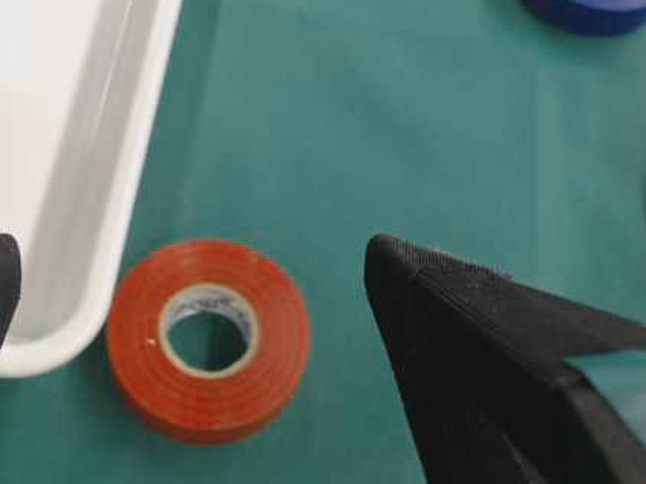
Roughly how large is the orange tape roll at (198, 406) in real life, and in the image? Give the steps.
Actual size: about 7.6 cm
Edge pixels: (208, 241), (208, 444)
Apparent size = 444 - 241 = 203 px
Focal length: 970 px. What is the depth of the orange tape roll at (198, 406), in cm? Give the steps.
Depth = focal length * actual size / apparent size = 970 * 7.6 / 203 = 36.3 cm
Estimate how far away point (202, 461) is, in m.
0.348
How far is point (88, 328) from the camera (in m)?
0.325
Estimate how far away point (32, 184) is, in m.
0.403
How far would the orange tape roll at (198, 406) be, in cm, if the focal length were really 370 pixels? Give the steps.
Depth = focal length * actual size / apparent size = 370 * 7.6 / 203 = 13.9 cm
